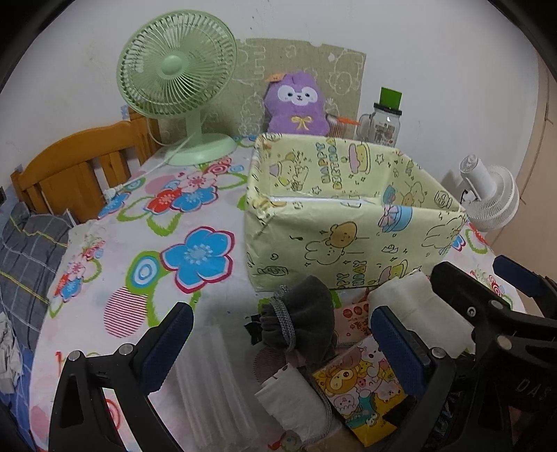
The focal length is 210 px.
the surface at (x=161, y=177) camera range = 354 millimetres
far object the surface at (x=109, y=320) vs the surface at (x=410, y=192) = The surface at (x=410, y=192)
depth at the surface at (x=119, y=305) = 168 millimetres
